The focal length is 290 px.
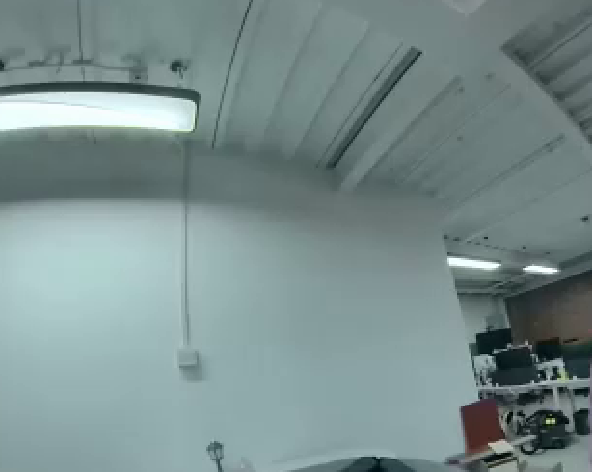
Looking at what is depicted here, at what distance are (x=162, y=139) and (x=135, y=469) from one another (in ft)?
5.650

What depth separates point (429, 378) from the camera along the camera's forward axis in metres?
1.612

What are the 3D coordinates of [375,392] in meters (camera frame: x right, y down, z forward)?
(0.424, 0.894, 1.466)

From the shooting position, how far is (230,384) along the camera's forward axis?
1296mm

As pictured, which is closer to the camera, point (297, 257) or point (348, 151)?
point (297, 257)

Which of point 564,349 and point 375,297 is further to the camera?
point 564,349

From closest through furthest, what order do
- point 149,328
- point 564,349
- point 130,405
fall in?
point 130,405 → point 149,328 → point 564,349

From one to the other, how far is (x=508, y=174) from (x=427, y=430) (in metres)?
2.252

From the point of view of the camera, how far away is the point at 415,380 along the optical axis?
5.166ft

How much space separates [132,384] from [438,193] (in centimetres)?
265.4

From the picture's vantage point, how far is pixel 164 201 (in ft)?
5.395

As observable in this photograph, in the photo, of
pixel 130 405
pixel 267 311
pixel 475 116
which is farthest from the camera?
pixel 475 116

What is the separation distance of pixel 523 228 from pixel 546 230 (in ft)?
1.476

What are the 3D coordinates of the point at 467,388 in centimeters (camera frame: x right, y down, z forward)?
(122.7, 109.2, 166.6)

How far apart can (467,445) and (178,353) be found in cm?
191.2

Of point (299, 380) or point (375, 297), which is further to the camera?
point (375, 297)

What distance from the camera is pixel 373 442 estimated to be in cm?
130.8

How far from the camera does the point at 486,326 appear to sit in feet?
13.261

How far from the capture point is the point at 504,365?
9.717 ft

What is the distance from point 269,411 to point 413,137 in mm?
1923

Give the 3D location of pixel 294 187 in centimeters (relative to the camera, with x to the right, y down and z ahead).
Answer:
(-1.6, -31.4, 198.3)

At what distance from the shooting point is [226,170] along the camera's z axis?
187.3 cm

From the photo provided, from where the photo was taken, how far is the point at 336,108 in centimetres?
173.3
